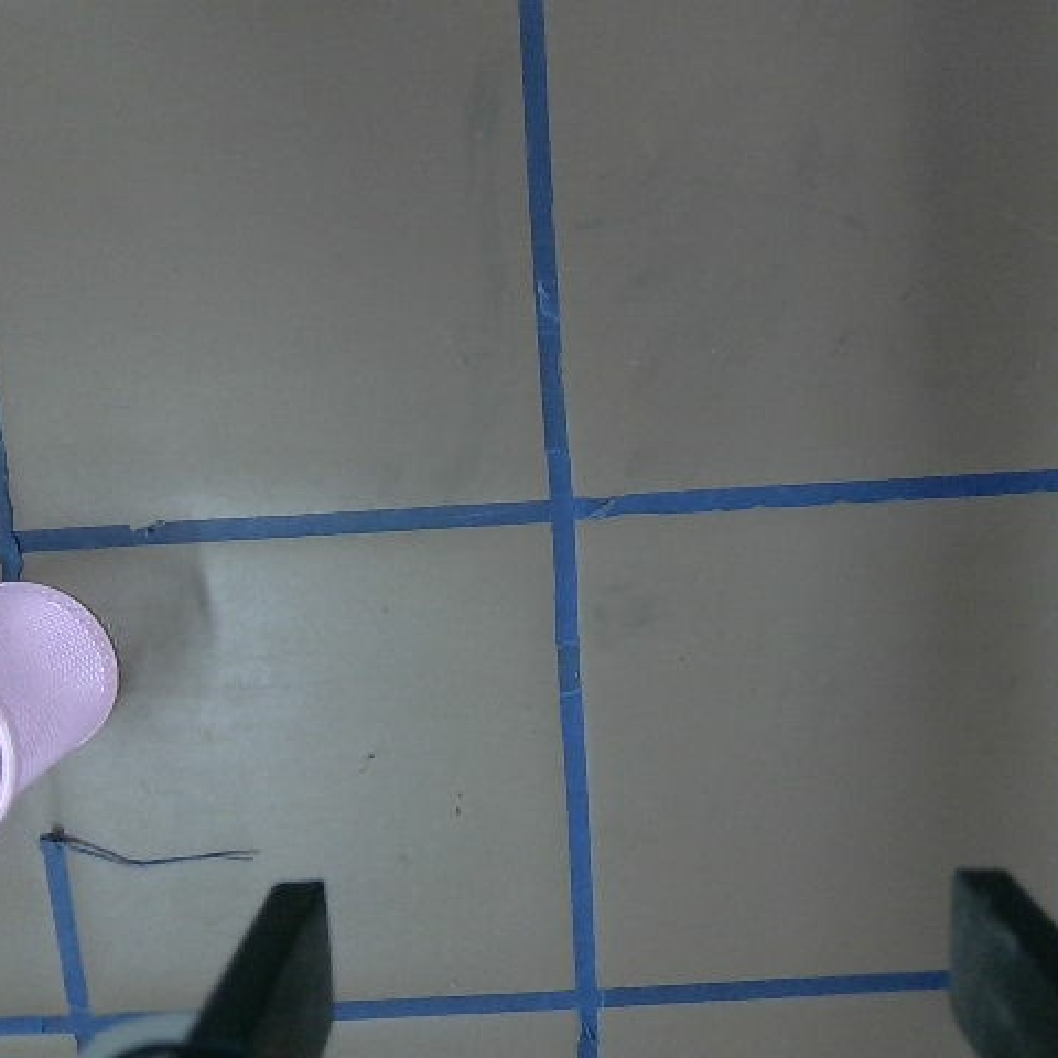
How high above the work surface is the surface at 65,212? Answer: Roughly 0.0 cm
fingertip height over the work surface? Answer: Roughly 29.7 cm
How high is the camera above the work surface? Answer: Roughly 44.4 cm
